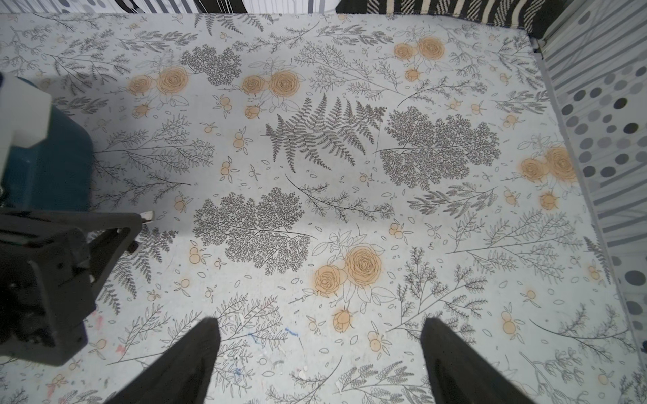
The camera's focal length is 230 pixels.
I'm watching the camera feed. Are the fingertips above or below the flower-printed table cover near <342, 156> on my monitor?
below
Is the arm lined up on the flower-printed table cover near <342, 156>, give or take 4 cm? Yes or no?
yes
